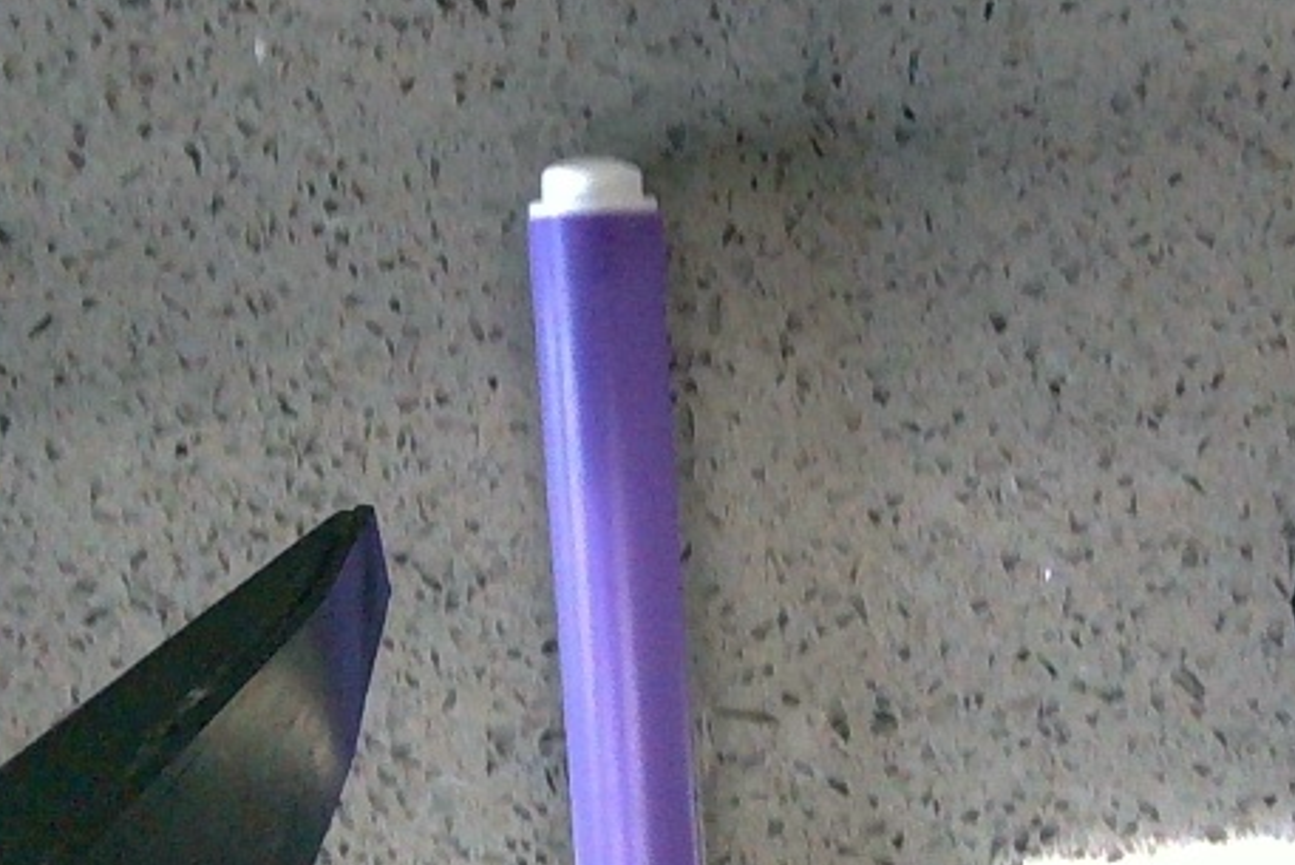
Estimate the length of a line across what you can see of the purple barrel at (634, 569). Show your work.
Physical size ≈ 1.5 cm
Opposite edges: (555, 575), (682, 567)
Apparent size = √((682 - 555)² + (575 - 567)²) = 127 px
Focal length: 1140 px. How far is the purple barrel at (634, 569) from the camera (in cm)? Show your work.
Depth = focal length · physical size / apparent size = 1140 · 1.5 / 127 = 13.5 cm
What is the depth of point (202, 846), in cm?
7.2
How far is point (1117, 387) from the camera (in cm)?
14.2
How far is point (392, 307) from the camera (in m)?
0.144
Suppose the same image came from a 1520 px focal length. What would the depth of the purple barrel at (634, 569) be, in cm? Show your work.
Depth = focal length · physical size / apparent size = 1520 · 1.5 / 127 = 18.0 cm
